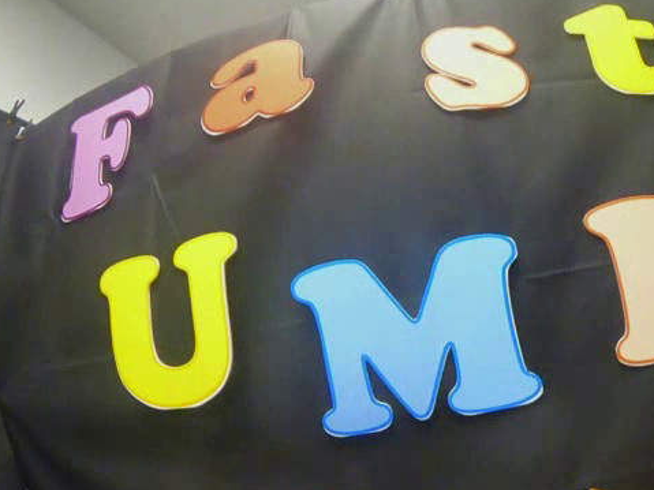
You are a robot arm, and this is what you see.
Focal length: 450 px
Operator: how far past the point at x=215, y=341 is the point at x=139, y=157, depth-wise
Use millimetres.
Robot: 147
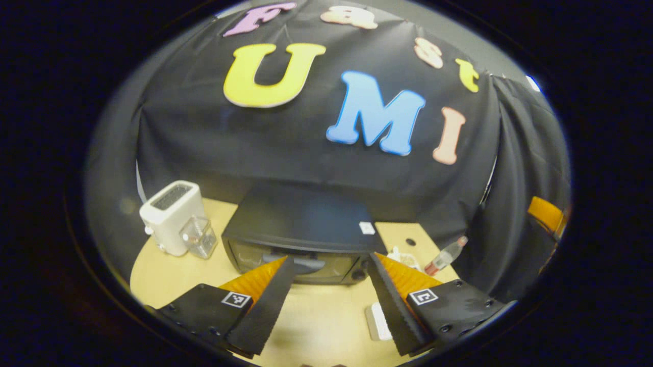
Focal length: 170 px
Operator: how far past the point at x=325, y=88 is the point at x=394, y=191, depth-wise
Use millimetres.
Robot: 188
